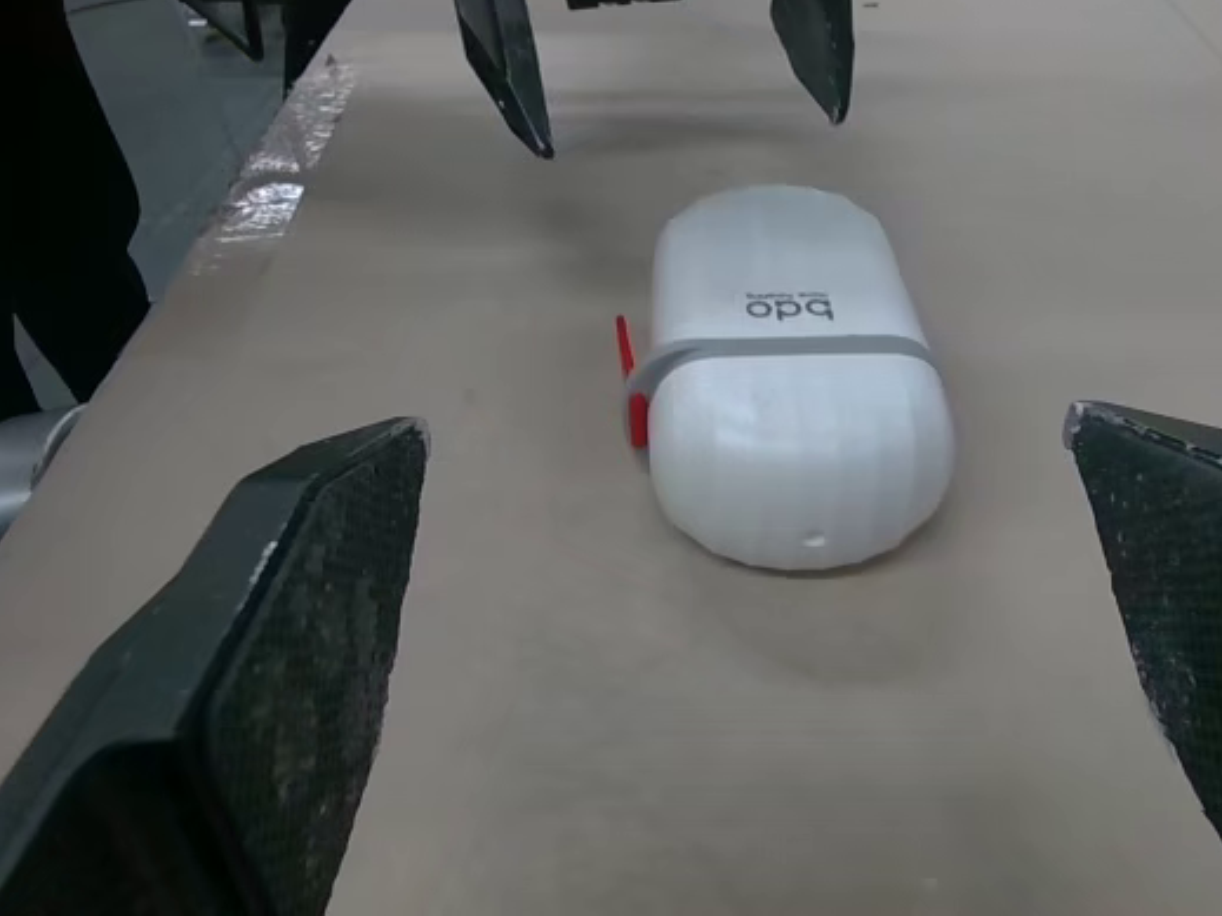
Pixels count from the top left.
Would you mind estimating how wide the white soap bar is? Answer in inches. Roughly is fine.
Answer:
Somewhere near 2 inches.
